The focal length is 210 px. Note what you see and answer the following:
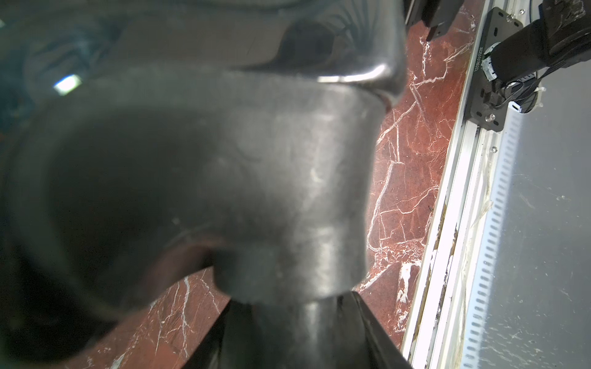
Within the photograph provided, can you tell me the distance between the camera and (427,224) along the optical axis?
1.032 ft

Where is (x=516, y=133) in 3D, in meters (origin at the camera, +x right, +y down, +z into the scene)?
(0.390, -0.083, 0.363)

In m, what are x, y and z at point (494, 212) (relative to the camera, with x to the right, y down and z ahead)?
(0.331, 0.045, 0.341)

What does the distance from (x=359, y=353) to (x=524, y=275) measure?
46.8 centimetres

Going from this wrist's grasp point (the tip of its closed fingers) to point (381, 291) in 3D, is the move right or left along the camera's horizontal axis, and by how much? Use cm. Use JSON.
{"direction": "right", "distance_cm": 12.3}

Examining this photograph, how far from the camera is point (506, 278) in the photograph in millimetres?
335

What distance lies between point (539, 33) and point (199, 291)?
53.5 centimetres

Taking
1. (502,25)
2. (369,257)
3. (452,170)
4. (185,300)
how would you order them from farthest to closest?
1. (502,25)
2. (452,170)
3. (369,257)
4. (185,300)

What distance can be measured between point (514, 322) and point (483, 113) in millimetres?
321

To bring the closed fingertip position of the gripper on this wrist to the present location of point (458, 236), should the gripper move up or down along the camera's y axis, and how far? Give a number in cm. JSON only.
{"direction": "down", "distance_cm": 2.7}

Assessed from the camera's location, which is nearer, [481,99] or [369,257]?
[369,257]

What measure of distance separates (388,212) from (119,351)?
0.362 m

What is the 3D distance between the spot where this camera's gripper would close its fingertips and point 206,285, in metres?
0.193

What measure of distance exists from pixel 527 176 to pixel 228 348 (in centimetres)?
52.5

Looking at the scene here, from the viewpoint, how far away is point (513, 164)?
0.357m

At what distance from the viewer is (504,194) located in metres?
0.348

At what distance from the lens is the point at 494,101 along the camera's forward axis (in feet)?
1.108

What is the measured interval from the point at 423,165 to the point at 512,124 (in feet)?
0.659

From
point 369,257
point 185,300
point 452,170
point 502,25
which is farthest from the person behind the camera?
point 502,25

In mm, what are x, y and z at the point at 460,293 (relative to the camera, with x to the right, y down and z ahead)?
(255, 158, 316)

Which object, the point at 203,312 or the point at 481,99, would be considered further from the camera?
the point at 481,99

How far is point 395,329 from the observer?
0.292 meters

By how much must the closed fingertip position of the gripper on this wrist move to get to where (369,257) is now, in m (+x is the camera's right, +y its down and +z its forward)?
(0.105, 0.048, 0.197)

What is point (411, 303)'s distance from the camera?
300 mm

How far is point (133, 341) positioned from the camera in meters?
0.226

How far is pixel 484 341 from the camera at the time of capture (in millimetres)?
316
